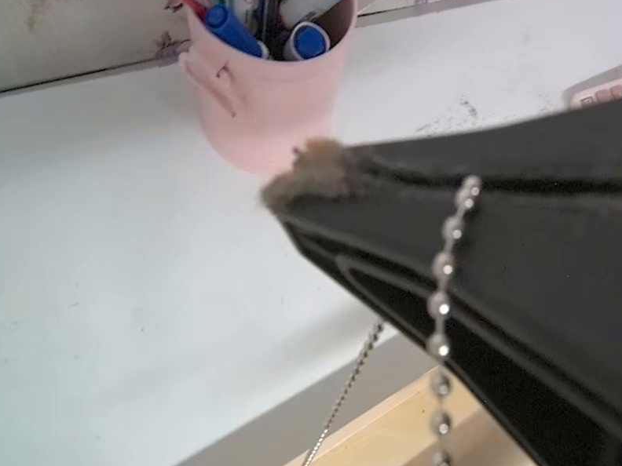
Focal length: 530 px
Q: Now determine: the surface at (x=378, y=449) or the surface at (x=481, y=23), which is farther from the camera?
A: surface at (x=481, y=23)
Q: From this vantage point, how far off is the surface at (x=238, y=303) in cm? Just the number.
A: 36.8
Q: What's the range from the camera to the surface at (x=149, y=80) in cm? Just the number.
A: 42.4
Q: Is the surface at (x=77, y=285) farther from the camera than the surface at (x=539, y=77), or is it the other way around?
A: surface at (x=539, y=77)
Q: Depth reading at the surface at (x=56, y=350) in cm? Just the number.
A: 35.0
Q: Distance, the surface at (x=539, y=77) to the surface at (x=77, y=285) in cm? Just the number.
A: 40.3
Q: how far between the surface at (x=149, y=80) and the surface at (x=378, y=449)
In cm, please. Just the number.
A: 28.9
